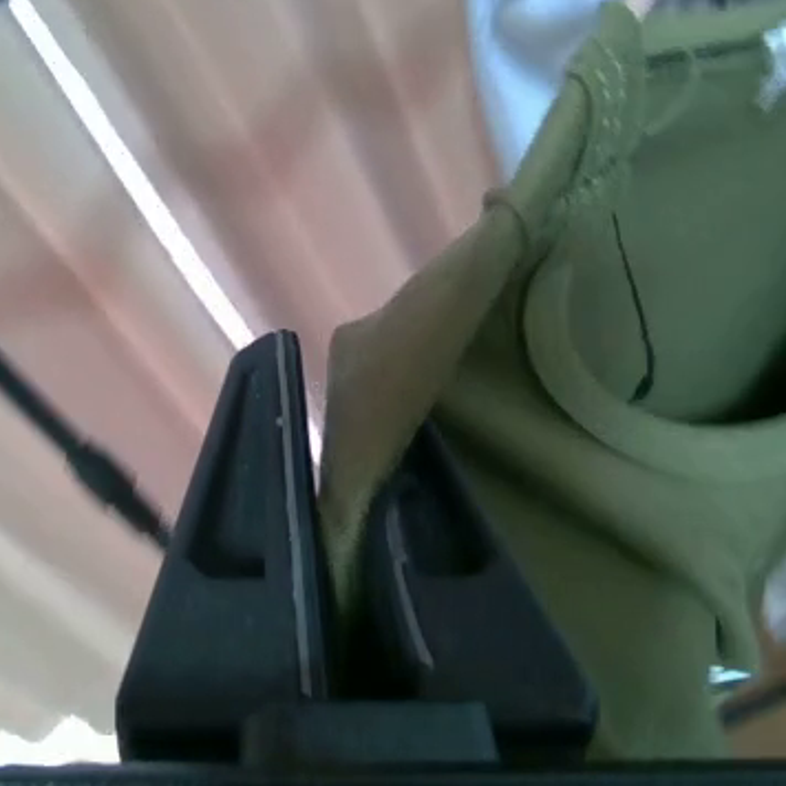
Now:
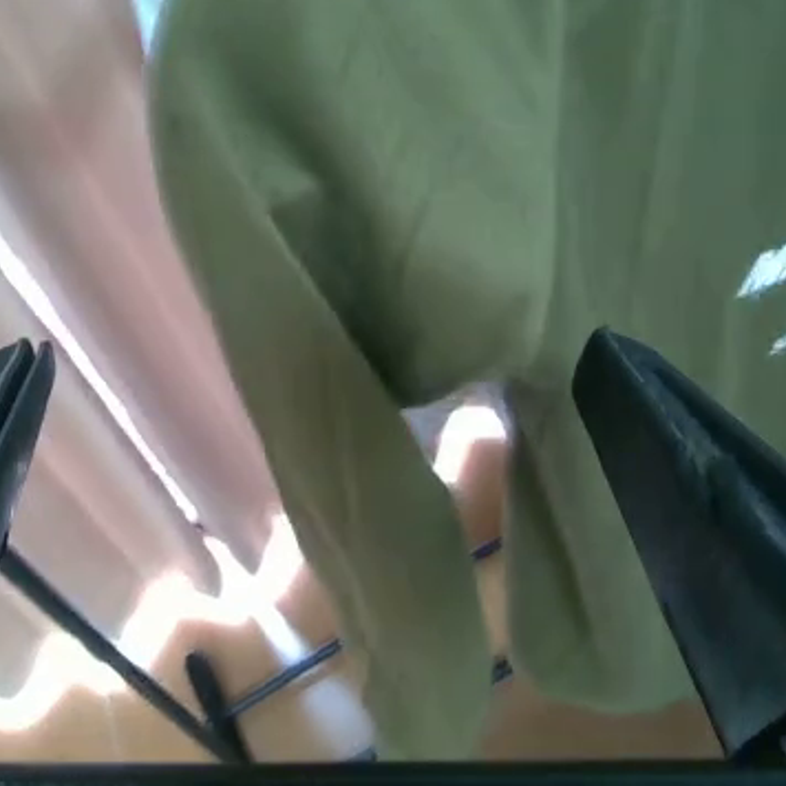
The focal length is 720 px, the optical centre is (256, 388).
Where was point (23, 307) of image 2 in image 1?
[220, 334]
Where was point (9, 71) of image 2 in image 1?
[218, 113]
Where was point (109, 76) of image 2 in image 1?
[313, 111]
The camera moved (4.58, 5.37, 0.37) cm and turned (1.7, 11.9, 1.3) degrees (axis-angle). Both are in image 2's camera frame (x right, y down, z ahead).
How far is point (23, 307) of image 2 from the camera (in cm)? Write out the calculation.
In image 1: (220, 334)
Lens distortion: small
Corrected for the turn = (220, 334) rotated by (-1.7, -11.9, -1.3) degrees = (65, 357)
Disparity in y = 357 - 307 = 50 px
Pixels from centre = 357 - 388 = -31 px
Depth = (focal length * move down - pixels from centre * move ahead) / disparity = (720 * 5.37 - (-31) * 0.37) / 50 = (3866.4 - (-11.47)) / 50 = 3877.87 / 50 = 77.6 cm
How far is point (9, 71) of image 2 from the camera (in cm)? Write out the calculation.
In image 1: (218, 113)
Lens distortion: small
Corrected for the turn = (218, 113) rotated by (-1.7, -11.9, -1.3) degrees = (59, 131)
Disparity in y = 131 - 71 = 60 px
Pixels from centre = 131 - 388 = -257 px
Depth = (focal length * move down - pixels from centre * move ahead) / disparity = (720 * 5.37 - (-257) * 0.37) / 60 = (3866.4 - (-95.09)) / 60 = 3961.49 / 60 = 66.0 cm
